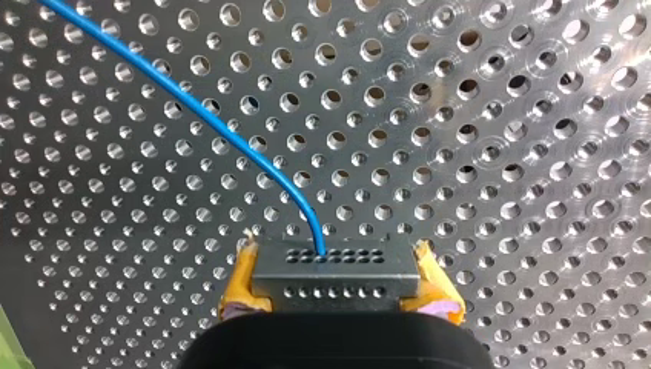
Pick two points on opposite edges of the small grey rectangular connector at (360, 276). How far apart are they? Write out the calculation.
True span ≈ 4.0 cm
Edges: (254, 275), (418, 277)
Span in the image = √((418 - 254)² + (277 - 275)²) = 164 px
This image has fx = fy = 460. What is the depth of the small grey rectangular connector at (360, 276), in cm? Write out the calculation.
Depth = focal length · true span / span in the image = 460 · 4.0 / 164 = 11.2 cm
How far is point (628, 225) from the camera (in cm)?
21.5
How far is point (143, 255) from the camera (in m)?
0.28
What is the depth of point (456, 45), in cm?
19.2
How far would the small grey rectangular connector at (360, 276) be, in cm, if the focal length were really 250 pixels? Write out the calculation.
Depth = focal length · true span / span in the image = 250 · 4.0 / 164 = 6.1 cm
